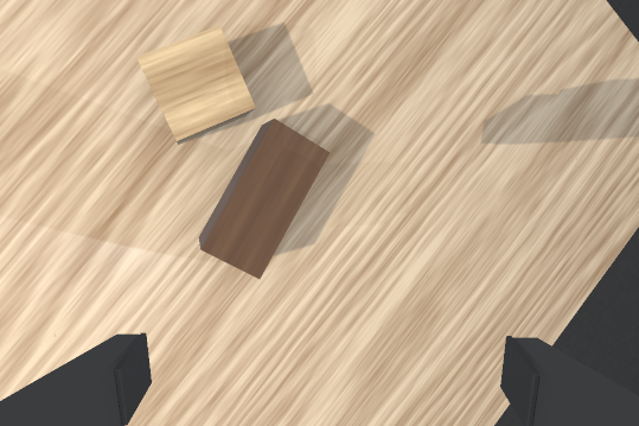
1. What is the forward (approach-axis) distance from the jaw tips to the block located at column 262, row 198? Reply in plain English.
For the fingertips to be even with the block located at column 262, row 198, the arm must advance 175 millimeters.
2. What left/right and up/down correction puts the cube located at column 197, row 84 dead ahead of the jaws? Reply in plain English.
The alignment correction needed for the cube located at column 197, row 84 in the gripper's own frame is 71 millimeters to the left and 58 millimeters up.
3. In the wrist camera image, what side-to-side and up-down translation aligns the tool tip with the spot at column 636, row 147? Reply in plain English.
The alignment correction needed for the spot at column 636, row 147 in the gripper's own frame is 267 millimeters to the right and 6 millimeters up.
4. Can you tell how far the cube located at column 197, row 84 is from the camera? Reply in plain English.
As far as I can tell, the cube located at column 197, row 84 is 259 millimeters from the camera.
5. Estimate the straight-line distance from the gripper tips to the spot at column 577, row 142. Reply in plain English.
The straight-line distance between the gripper tips and the spot at column 577, row 142 is 367 millimeters.
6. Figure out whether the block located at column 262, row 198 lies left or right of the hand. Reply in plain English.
To reach the block located at column 262, row 198, the hand has to go left.
